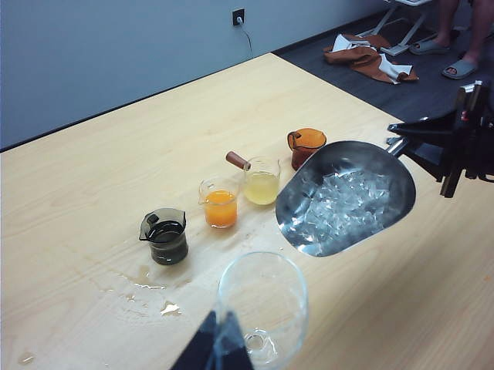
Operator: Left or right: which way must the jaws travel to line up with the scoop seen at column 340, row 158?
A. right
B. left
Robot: A.
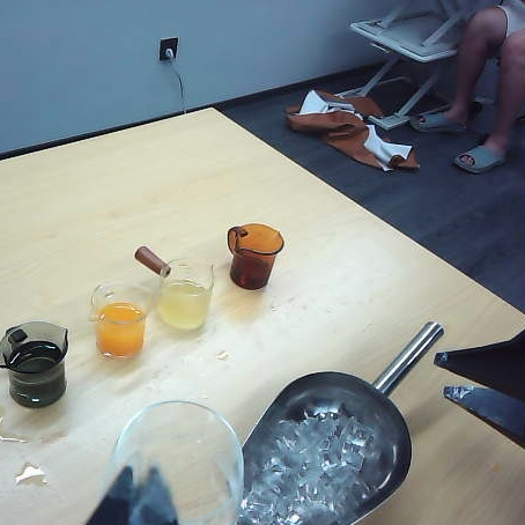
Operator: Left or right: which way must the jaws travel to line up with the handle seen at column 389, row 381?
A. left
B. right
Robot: B.
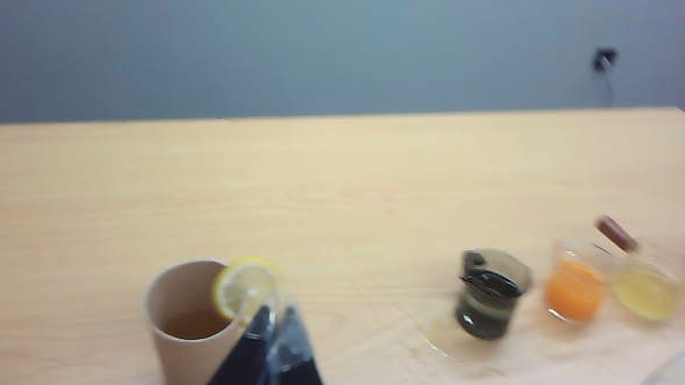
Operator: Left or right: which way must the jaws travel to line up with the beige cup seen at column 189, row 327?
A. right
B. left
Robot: B.
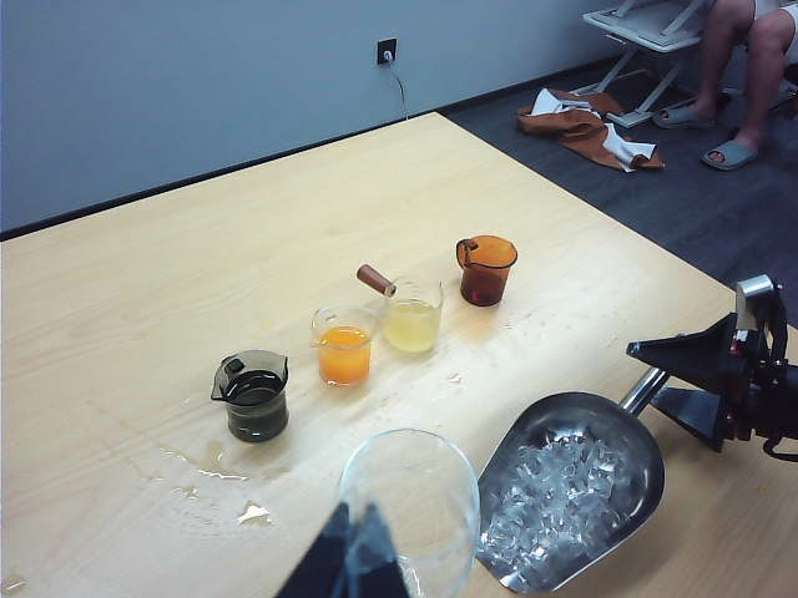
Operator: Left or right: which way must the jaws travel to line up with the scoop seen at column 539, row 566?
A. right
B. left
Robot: A.
